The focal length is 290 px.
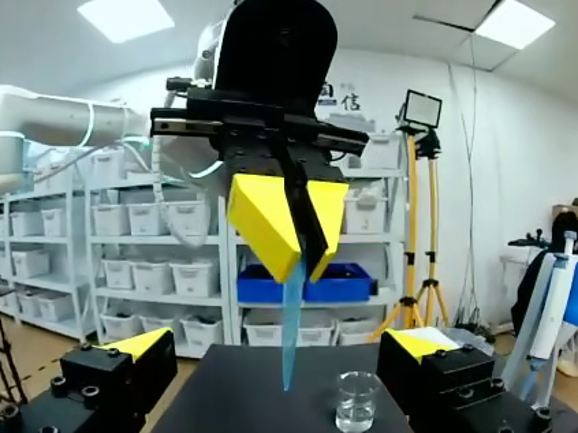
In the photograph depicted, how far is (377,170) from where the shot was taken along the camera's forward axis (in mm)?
1782

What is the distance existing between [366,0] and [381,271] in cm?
215.0

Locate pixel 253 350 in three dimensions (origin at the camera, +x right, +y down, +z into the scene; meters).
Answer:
(-0.085, 0.324, 0.643)

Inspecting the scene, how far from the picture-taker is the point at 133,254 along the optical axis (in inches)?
91.94

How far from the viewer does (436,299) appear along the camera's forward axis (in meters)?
2.186

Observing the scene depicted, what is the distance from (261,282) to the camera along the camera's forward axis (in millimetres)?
1772

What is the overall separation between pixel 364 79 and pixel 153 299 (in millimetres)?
2500

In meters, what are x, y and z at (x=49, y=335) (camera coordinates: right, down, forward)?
(-2.326, 1.127, 1.901)

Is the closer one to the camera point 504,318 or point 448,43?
point 448,43

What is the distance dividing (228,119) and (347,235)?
5.549ft

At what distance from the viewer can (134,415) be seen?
0.207ft

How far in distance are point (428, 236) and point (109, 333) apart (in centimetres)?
274.2

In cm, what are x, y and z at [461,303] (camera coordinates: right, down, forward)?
(160.4, 78.4, 224.0)

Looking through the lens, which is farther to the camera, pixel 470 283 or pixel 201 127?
pixel 470 283

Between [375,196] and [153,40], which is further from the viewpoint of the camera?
[153,40]

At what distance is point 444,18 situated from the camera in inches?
64.64

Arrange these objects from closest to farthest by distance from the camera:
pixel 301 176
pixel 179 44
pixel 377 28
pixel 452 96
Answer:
pixel 301 176 < pixel 377 28 < pixel 179 44 < pixel 452 96

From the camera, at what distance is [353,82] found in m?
2.325

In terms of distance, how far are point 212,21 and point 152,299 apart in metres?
2.196

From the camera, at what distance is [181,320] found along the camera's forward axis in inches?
74.66

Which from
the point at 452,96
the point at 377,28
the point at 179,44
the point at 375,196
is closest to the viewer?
the point at 375,196

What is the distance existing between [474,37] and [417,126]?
135.3 centimetres

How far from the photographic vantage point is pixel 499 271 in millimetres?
2225
